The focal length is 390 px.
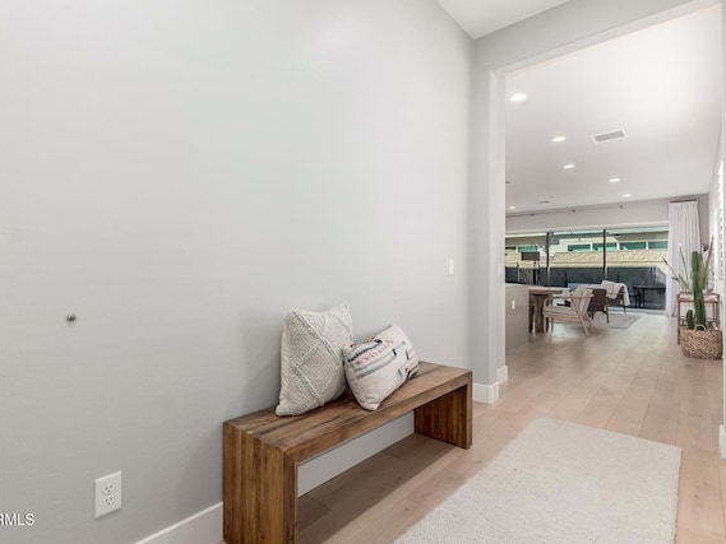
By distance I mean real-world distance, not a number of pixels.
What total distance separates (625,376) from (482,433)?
225 centimetres

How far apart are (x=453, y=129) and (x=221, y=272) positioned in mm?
2140

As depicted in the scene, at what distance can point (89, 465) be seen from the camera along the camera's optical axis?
111 centimetres

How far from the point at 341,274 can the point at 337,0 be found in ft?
4.46

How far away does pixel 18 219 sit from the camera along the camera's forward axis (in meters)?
0.99

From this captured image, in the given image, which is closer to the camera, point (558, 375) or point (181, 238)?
point (181, 238)

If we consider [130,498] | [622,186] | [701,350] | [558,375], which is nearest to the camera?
[130,498]

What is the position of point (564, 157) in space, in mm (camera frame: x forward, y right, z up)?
(6014, 3072, 1753)

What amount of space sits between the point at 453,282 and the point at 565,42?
1.81m

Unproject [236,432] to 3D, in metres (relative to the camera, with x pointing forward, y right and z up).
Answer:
(1.37, -0.45, -0.57)

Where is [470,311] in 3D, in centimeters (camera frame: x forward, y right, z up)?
(307, 84, -31)

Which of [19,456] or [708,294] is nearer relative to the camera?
[19,456]

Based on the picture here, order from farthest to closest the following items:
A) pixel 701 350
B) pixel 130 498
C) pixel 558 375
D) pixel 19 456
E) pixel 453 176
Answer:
pixel 701 350 → pixel 558 375 → pixel 453 176 → pixel 130 498 → pixel 19 456

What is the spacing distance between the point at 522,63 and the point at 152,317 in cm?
304

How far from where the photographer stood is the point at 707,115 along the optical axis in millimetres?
4413

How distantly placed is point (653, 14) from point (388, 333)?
252cm

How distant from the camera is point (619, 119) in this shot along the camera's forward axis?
177 inches

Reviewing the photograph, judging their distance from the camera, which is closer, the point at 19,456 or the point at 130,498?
the point at 19,456

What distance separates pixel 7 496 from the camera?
975 mm

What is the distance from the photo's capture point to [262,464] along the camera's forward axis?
4.16ft

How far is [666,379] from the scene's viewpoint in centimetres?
372

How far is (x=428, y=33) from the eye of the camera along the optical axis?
2582mm

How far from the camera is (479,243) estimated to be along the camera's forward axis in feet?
10.0
